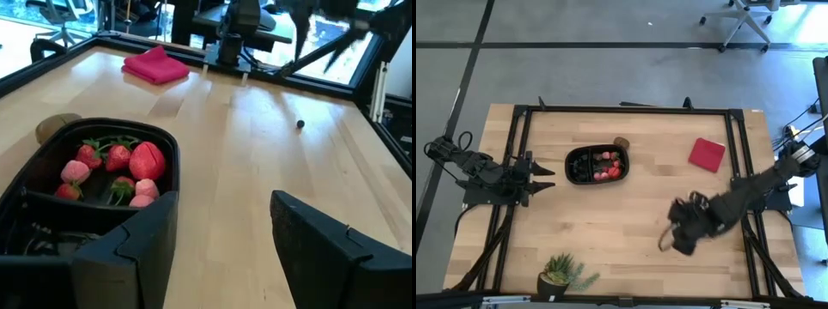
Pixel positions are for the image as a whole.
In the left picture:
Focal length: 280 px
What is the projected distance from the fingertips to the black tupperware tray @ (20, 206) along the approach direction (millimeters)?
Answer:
The black tupperware tray @ (20, 206) is 136 millimeters ahead.
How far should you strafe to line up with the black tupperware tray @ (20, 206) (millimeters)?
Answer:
178 millimeters to the left, roughly.
